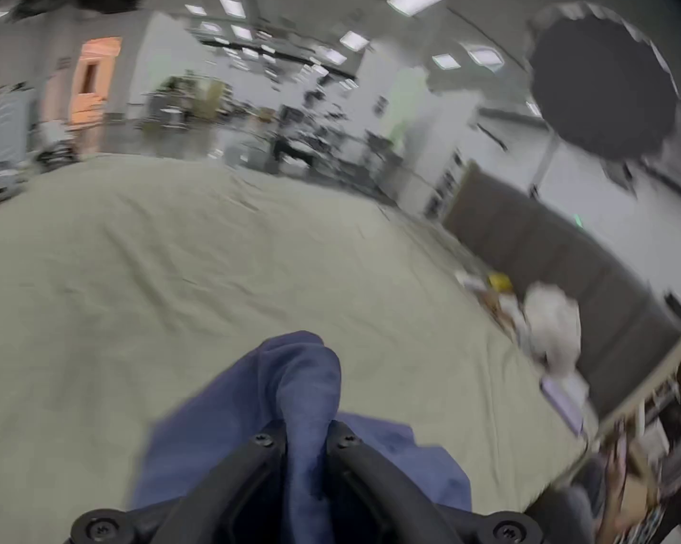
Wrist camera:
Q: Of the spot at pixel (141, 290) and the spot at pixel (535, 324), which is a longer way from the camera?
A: The spot at pixel (535, 324).
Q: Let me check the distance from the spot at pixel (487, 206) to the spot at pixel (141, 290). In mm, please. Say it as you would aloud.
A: One thousand one hundred ninety-nine millimetres.
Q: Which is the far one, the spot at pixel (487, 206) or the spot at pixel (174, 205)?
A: The spot at pixel (487, 206).
